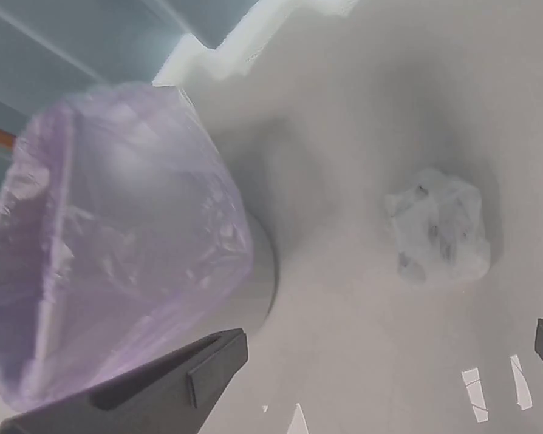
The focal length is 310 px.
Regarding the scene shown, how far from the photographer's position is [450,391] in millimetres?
225

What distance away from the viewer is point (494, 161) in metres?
0.246

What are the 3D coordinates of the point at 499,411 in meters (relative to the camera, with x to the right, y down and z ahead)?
(0.174, 0.176, 0.197)

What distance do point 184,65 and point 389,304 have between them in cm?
55.9

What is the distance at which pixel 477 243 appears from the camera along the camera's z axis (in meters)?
0.224

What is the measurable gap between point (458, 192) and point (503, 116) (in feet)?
0.371

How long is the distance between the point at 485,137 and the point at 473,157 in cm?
2.6

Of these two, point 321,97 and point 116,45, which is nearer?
point 321,97

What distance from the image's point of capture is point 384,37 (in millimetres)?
353

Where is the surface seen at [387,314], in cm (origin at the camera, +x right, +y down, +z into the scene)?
(10.5, 9.5, 28.2)

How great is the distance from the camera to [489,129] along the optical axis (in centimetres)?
25.4

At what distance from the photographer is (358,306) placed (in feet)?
0.993

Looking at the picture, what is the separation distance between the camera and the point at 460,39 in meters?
0.291

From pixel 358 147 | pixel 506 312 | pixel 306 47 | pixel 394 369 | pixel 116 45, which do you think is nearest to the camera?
pixel 506 312

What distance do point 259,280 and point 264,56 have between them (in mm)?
332

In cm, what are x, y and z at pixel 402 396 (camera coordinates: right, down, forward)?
(10.5, 16.6, 24.8)

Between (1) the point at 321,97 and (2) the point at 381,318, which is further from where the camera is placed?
(1) the point at 321,97

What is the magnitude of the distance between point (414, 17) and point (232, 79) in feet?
0.963

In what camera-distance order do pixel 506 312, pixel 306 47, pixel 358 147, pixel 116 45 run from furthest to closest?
pixel 116 45, pixel 306 47, pixel 358 147, pixel 506 312

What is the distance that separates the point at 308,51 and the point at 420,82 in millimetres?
183

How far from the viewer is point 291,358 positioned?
33.2 centimetres

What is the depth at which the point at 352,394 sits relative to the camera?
10.89 inches

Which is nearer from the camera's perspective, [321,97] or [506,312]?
[506,312]
